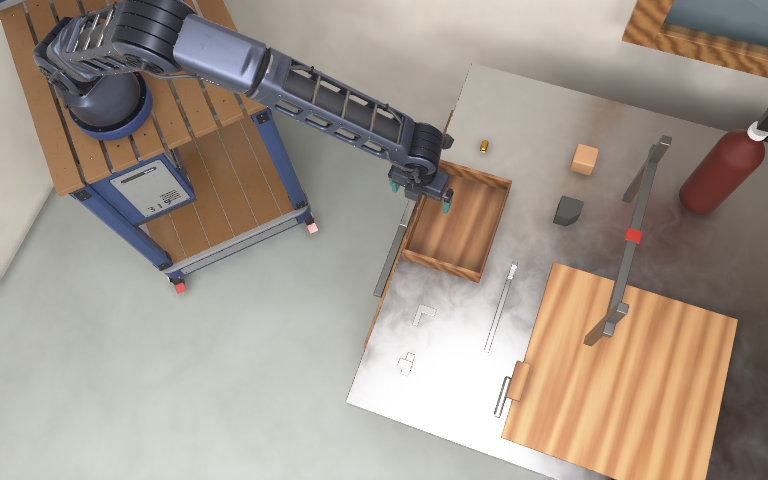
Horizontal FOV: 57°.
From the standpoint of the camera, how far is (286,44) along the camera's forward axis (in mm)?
2392

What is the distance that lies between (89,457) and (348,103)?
168.8 centimetres

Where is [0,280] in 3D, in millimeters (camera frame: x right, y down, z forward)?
(-1379, 146, 2518)

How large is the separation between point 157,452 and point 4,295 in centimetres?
82.0

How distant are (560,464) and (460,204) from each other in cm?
59.9

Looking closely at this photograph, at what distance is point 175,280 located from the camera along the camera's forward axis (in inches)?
94.71

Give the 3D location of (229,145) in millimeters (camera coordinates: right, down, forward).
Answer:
(-545, -333, 2470)

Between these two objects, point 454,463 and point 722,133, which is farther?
point 454,463

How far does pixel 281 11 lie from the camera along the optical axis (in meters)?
2.219

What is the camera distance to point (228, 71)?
1112mm

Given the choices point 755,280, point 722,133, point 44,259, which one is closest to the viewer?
point 755,280

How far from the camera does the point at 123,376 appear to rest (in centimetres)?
237.2

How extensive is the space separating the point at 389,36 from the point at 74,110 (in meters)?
0.949

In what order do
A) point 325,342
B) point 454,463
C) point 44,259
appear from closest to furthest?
point 454,463, point 325,342, point 44,259

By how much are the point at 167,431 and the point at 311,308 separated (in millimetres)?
616

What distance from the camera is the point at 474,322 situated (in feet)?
5.028

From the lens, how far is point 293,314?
241.2 cm

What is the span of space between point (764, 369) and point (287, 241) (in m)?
1.568

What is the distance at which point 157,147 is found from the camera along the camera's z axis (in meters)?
1.708

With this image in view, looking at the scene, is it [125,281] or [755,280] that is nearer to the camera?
[755,280]

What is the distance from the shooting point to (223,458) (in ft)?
7.415

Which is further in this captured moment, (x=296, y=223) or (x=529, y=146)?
(x=296, y=223)

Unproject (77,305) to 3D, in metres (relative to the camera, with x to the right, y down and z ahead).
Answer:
(-1.081, 0.231, 2.469)
